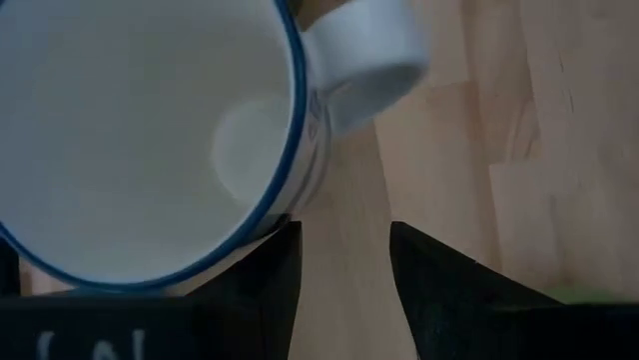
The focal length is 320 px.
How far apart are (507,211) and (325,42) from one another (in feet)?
0.885

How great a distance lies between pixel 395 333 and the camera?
0.517 feet

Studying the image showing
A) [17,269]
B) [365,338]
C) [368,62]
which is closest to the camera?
[368,62]

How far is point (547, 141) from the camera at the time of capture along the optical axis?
0.287 m

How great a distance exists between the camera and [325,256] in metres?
0.164

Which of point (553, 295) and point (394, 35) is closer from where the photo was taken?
point (394, 35)

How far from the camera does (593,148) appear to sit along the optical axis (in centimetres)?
28.2

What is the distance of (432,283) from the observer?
75 millimetres

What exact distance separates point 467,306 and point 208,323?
0.048 meters

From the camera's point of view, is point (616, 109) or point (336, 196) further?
point (616, 109)

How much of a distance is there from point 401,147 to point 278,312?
0.843ft

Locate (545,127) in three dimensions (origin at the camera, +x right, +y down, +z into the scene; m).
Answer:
(0.201, -0.050, 0.288)

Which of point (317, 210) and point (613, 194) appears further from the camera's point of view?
point (613, 194)

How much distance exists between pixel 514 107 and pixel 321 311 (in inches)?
10.08

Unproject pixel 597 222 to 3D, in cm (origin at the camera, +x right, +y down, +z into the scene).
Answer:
(24.1, 3.4, 27.9)

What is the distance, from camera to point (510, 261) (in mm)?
288

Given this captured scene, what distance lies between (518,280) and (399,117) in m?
0.182

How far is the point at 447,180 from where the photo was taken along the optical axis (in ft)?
0.980

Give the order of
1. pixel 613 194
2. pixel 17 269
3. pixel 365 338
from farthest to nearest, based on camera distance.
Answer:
pixel 17 269, pixel 613 194, pixel 365 338

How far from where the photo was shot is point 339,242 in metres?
0.163

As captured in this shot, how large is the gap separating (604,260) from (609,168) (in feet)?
0.262

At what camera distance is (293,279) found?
0.088 meters

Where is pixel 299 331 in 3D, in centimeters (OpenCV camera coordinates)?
(-1.2, 7.5, 16.4)
